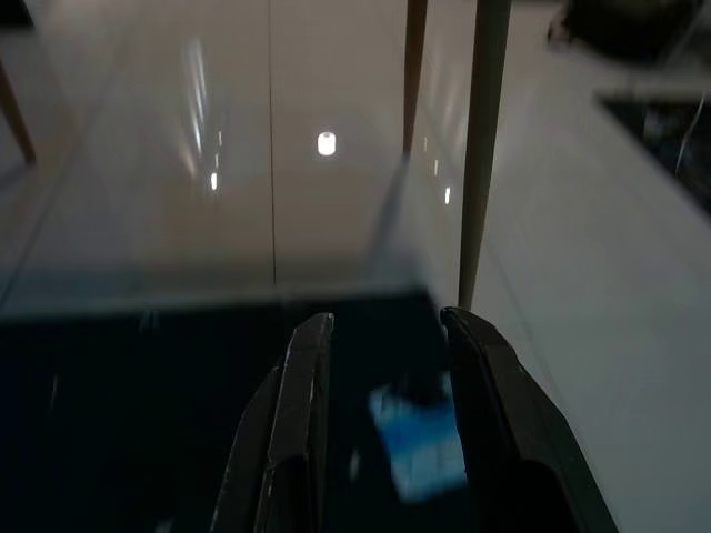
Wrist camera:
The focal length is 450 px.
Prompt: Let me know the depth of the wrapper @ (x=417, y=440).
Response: roughly 79.3 centimeters

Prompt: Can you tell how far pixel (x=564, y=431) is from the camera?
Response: roughly 7.1 centimeters

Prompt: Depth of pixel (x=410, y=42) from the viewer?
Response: roughly 103.5 centimeters

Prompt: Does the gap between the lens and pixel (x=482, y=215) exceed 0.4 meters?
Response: yes

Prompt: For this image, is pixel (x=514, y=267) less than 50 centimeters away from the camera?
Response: no

